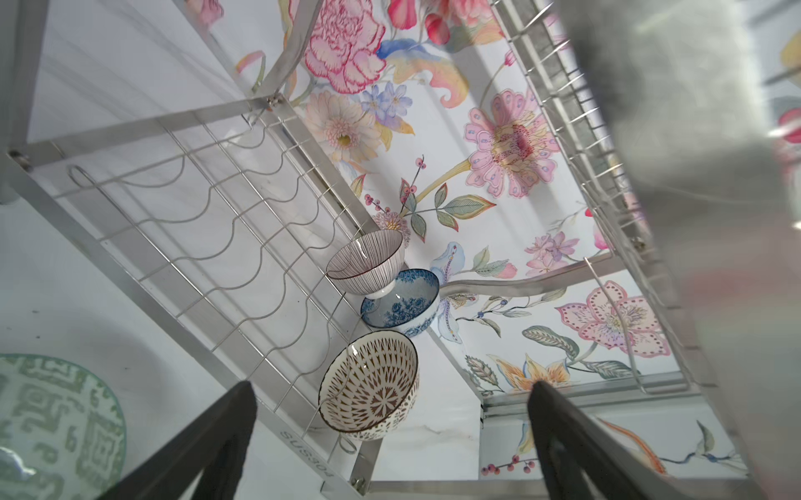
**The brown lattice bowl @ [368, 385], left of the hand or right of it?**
left

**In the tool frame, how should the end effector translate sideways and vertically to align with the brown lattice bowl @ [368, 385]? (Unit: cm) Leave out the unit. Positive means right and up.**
[-2.3, -21.5]

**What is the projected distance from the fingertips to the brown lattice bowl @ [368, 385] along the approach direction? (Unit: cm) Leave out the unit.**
16.5

